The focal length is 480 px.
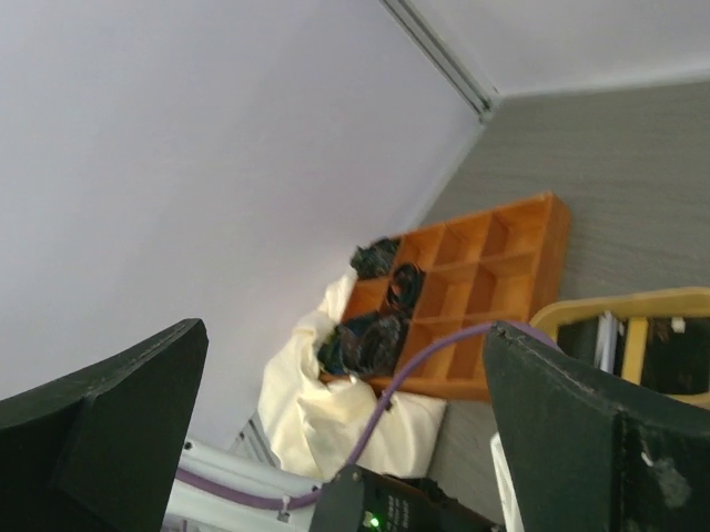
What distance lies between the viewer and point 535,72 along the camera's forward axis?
80.0cm

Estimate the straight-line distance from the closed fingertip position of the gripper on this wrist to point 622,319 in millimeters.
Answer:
425

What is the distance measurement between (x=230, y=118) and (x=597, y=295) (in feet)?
1.954

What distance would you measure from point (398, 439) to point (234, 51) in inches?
24.64

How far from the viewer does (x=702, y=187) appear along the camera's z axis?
50.8 centimetres

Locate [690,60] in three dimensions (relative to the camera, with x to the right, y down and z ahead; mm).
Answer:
(419, -257, 600)

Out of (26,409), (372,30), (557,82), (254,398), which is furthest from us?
(254,398)

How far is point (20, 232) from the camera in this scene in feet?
2.244

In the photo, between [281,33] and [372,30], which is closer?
[281,33]

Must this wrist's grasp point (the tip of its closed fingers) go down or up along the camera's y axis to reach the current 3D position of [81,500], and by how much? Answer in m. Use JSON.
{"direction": "down", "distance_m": 0.020}

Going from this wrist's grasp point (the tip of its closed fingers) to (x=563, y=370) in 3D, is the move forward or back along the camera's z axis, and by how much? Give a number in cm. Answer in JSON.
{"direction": "back", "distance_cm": 5.0}

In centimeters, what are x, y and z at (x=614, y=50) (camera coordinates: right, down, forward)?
(35.6, -29.7, 66.2)

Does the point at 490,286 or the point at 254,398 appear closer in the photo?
the point at 490,286

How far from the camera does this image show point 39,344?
72.7 cm

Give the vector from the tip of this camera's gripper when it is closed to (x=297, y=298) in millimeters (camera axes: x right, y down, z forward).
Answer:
(-103, 42, 751)

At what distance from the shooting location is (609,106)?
2.230ft

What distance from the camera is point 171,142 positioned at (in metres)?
0.746

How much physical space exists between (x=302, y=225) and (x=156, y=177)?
256mm

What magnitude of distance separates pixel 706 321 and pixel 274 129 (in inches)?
25.78

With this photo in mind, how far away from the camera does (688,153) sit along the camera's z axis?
543mm

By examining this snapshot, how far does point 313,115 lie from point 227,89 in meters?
0.150

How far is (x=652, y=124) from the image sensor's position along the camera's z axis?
603mm

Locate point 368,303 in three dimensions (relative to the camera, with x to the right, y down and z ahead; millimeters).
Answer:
(22, 61, 787)

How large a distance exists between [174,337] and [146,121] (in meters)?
0.698

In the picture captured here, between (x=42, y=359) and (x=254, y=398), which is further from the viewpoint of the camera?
(x=254, y=398)

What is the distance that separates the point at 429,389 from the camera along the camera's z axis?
22.93 inches

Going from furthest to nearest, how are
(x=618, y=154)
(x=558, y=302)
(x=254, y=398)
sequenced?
(x=254, y=398) > (x=618, y=154) > (x=558, y=302)
